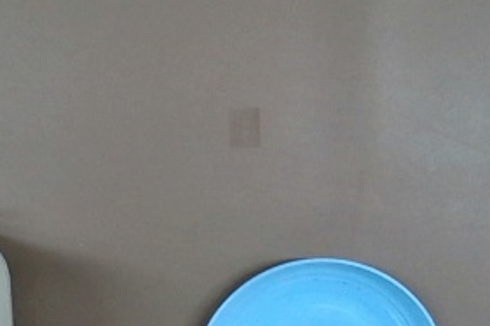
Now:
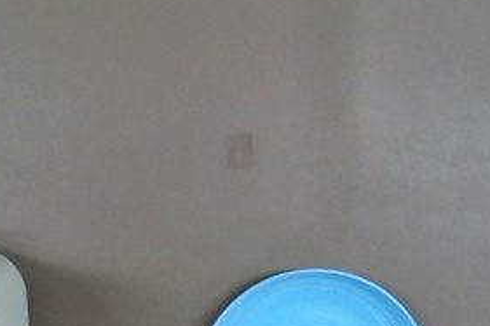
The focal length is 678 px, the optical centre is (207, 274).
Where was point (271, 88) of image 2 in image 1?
[281, 58]
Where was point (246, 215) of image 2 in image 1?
[251, 198]
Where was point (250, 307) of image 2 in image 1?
[252, 298]
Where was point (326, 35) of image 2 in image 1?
[343, 1]
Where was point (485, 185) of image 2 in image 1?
out of view
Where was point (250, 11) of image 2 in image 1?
out of view
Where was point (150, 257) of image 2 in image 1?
[146, 241]
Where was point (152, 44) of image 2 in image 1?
[151, 7]
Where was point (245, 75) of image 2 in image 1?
[252, 44]
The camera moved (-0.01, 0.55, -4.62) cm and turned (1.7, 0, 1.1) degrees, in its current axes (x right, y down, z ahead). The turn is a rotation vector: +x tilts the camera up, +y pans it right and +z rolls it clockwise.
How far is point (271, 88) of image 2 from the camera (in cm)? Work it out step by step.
In image 1: (281, 58)
Lens distortion: small
Without the rotation = (281, 58) rotated by (-1.7, 0, -1.1) degrees = (276, 79)
Shift in y = 79 - 88 = -9 px, too small to triangulate
Estimated depth ≈ 56.6 cm
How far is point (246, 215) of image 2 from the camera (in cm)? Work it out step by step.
In image 1: (251, 198)
Lens distortion: small
Without the rotation = (251, 198) rotated by (-1.7, 0, -1.1) degrees = (250, 217)
Shift in x = 250 - 246 = 4 px, too small to triangulate
Estimated depth ≈ 57.6 cm
